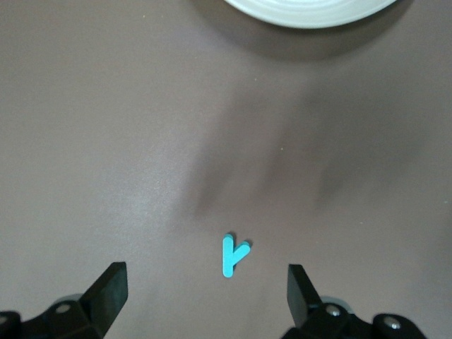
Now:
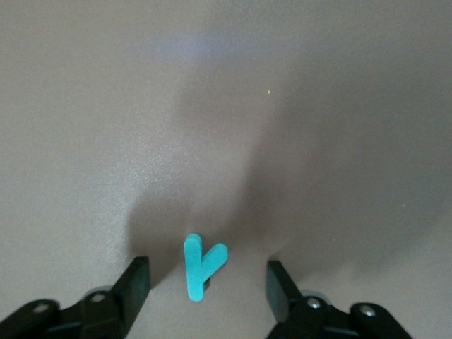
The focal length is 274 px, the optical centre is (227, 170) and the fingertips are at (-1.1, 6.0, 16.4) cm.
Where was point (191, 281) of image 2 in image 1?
[226, 265]
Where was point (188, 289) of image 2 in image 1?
[223, 269]
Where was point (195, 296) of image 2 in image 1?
[227, 274]
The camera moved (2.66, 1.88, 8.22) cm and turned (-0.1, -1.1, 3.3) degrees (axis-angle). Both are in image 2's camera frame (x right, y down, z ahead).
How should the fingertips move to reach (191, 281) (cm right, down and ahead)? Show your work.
Same point in image 1: (226, 265)
Lens distortion: small
Without the rotation = (226, 265) rotated by (0.1, 1.1, -3.3) degrees = (237, 264)
Parallax in x = 237 - 191 = 46 px
Pixels from centre = 237 - 227 = 10 px
Depth = (focal length * move right - pixels from centre * move ahead) / parallax = (274 * 2.66 - 10 * 8.22) / 46 = (728.84 - 82.2) / 46 = 646.64 / 46 = 14.1 cm
Right of the camera = (x - centre x) * depth / focal length = (191 - 227) * 14.1 / 274 = -1.9 cm
Down from the camera = (y - centre y) * depth / focal length = (281 - 170) * 14.1 / 274 = 5.7 cm
Offset = (right, down, depth) - fingertips = (-1.9, 5.7, 14.1) - (-1.1, 6.0, 16.4) = (-0.8, -0.3, -2.3) cm
Between the fingers? yes
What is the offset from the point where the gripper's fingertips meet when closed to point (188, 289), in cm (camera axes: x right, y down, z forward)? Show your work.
Same point in image 1: (223, 269)
Lens distortion: small
Without the rotation = (223, 269) rotated by (0.1, 1.1, -3.3) degrees = (234, 268)
Parallax in x = 234 - 188 = 46 px
Pixels from centre = 234 - 227 = 7 px
Depth = (focal length * move right - pixels from centre * move ahead) / parallax = (274 * 2.66 - 7 * 8.22) / 46 = (728.84 - 57.54) / 46 = 671.3 / 46 = 14.6 cm
Right of the camera = (x - centre x) * depth / focal length = (188 - 227) * 14.6 / 274 = -2.1 cm
Down from the camera = (y - centre y) * depth / focal length = (289 - 170) * 14.6 / 274 = 6.3 cm
Offset = (right, down, depth) - fingertips = (-2.1, 6.3, 14.6) - (-1.1, 6.0, 16.4) = (-1.0, 0.3, -1.8) cm
Between the fingers? yes
